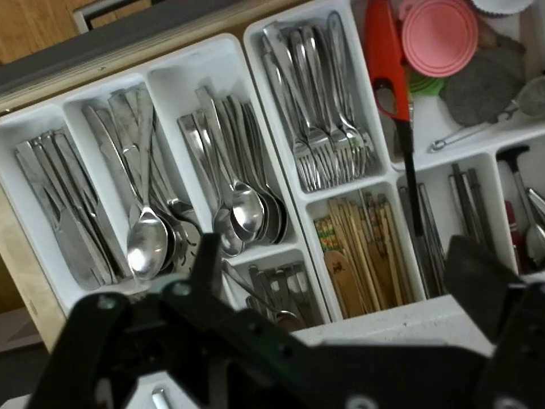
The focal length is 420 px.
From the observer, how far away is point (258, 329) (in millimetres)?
91

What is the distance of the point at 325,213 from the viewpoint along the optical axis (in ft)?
1.886

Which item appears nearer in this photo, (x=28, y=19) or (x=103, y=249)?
(x=103, y=249)

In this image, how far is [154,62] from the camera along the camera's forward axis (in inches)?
19.56

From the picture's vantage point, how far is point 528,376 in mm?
78

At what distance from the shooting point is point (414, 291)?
0.574 metres

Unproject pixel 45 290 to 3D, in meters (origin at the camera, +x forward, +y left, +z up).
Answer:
(0.572, 0.319, -0.121)

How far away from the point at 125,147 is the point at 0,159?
17.0 centimetres

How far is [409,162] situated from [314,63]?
0.167 metres

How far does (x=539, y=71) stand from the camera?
0.516m

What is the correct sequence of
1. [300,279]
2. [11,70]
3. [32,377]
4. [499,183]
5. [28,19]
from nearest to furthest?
[11,70], [499,183], [300,279], [32,377], [28,19]

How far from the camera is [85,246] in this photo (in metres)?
0.597

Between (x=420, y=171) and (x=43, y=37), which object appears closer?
(x=420, y=171)

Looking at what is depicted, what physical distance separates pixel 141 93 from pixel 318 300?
0.369 meters

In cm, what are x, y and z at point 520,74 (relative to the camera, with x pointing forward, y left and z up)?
(51.6, -29.8, 15.7)

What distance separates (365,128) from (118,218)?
0.352 m

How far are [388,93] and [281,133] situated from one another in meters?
0.135

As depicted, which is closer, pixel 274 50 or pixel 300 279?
pixel 274 50

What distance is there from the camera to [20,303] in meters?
1.442

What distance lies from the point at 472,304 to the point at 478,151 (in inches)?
17.12

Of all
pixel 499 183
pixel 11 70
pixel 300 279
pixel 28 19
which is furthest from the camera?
pixel 28 19

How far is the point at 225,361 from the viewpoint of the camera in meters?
0.091

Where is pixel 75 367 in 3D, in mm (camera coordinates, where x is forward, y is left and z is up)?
(84, 40, -34)
